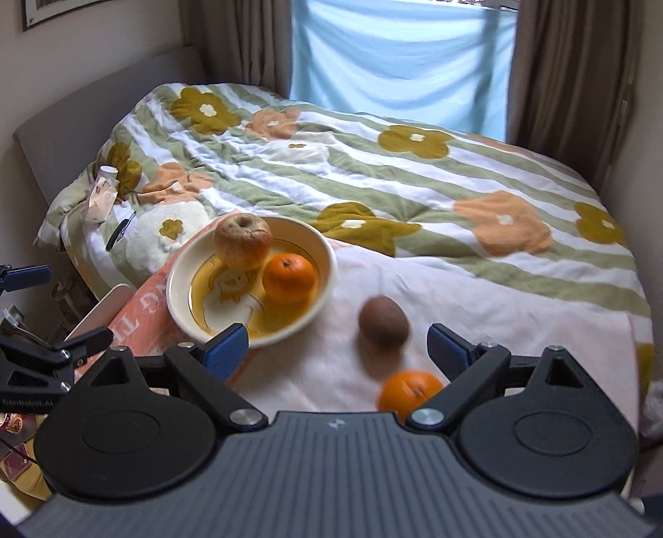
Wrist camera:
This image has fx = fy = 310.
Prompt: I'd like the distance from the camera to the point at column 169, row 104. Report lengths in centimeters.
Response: 102.7 cm

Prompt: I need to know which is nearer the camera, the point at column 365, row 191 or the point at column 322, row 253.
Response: the point at column 322, row 253

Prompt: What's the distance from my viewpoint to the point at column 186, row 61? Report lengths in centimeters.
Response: 125.7 cm

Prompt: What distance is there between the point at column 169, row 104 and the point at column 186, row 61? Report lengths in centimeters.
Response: 48.0 cm

